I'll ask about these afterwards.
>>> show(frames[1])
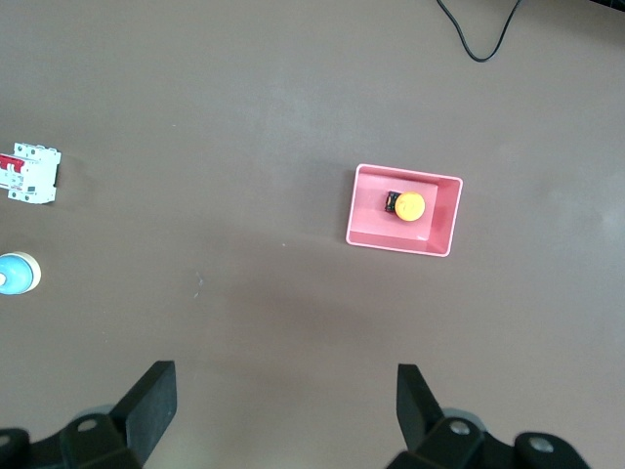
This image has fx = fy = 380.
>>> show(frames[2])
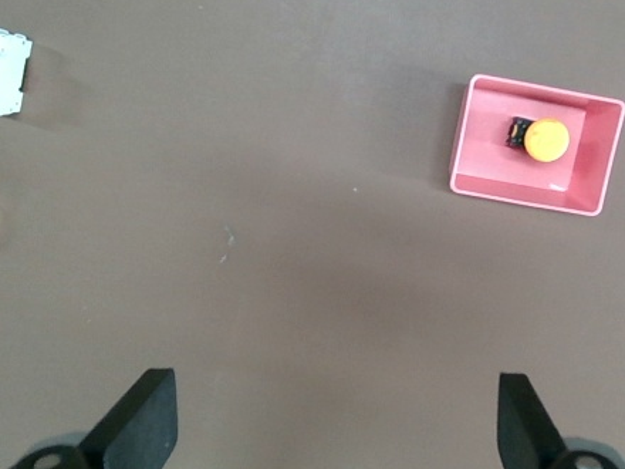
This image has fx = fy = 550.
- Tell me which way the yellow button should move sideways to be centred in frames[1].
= left
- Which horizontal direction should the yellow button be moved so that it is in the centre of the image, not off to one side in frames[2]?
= left
